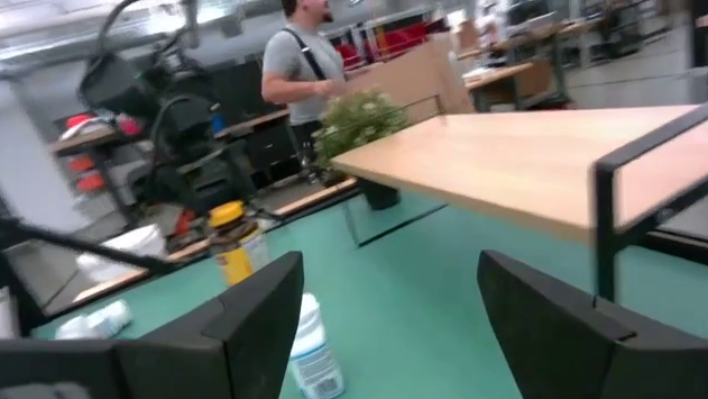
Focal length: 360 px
Camera distance of point <695, 251>?
(a) 34 centimeters
(b) 60 centimeters
(c) 20 centimeters
(a) 34 centimeters
Which one's further back, point <693, 21> or point <258, 246>?
(a) point <258, 246>
(b) point <693, 21>
(b) point <693, 21>
From the camera's point of view, is point <251, 29> more than 700 centimeters away?
(a) Yes
(b) No
(b) No
Checking: how far is point <15, 26> from my camera right now?
(a) 193 centimeters
(b) 347 centimeters
(b) 347 centimeters
